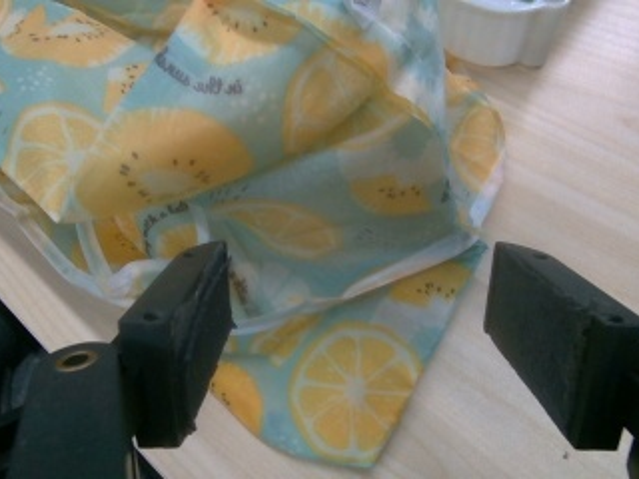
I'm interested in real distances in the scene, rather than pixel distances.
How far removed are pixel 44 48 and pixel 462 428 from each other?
8.29 inches

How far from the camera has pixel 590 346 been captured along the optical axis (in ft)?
0.22

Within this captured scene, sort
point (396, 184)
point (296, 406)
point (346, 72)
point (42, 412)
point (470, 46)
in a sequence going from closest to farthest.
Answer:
point (42, 412)
point (346, 72)
point (396, 184)
point (296, 406)
point (470, 46)

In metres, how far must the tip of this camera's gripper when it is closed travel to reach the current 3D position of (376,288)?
0.07

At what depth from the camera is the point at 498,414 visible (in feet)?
0.53

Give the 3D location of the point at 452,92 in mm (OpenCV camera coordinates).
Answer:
(64, -71, 210)

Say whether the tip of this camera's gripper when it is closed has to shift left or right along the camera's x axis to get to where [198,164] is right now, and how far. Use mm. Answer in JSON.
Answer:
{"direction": "left", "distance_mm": 44}

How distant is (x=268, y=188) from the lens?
0.468 feet

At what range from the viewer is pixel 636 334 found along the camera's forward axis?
6.6cm

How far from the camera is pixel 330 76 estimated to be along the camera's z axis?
120 millimetres

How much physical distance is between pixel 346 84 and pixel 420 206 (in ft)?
0.17

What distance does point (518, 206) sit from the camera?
0.660 ft

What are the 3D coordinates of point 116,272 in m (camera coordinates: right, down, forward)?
(-0.085, 0.014, 0.181)

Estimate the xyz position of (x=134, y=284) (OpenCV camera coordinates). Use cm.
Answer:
(-7.3, 1.8, 17.1)

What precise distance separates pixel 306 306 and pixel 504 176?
4.62 inches

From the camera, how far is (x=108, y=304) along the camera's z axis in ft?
0.67

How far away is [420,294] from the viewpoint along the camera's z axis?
0.18 metres

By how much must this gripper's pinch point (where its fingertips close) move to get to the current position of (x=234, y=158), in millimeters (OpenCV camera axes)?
(-34, -30, 16)

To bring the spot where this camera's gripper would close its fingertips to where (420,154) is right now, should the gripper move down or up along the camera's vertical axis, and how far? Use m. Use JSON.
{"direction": "up", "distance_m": 0.033}

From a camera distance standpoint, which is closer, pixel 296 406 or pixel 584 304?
pixel 584 304

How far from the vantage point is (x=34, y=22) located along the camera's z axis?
184 millimetres

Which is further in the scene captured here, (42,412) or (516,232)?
(516,232)

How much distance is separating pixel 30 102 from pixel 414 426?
0.18 metres

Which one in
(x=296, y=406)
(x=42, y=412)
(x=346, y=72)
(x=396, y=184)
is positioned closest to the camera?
(x=42, y=412)

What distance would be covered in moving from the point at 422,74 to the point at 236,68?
0.05m

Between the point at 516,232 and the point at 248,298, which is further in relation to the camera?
the point at 516,232

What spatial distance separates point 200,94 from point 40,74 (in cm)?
7.5
